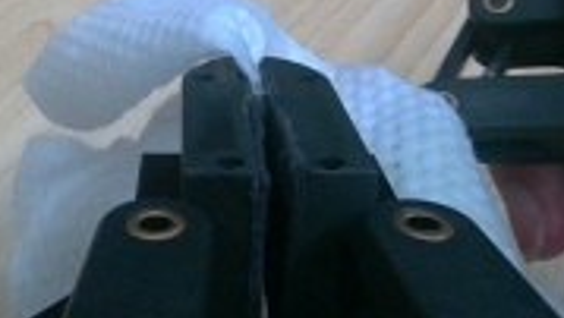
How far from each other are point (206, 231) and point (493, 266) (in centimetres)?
2.8

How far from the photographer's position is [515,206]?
0.14 m

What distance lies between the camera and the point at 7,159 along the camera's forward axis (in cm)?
22.3

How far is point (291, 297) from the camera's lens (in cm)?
8.3

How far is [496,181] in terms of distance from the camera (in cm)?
13.7

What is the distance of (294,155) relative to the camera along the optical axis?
0.08m

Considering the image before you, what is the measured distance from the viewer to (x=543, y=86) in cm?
12.1

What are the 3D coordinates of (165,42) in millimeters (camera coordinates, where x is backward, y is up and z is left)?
(-123, 22, 22)

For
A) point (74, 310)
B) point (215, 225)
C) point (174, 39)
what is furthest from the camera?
point (174, 39)

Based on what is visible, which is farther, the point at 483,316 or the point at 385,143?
the point at 385,143

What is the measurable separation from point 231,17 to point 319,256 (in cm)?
5.3

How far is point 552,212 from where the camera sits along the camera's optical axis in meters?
0.14

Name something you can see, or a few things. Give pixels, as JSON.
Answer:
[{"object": "wipe", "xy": [133, 55]}]

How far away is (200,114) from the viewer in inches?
3.62

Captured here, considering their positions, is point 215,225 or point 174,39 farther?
point 174,39

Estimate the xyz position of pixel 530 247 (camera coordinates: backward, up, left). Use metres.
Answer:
(-0.138, -0.016, -0.046)

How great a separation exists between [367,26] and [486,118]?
0.635 feet

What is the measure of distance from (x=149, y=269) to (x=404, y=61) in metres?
0.24
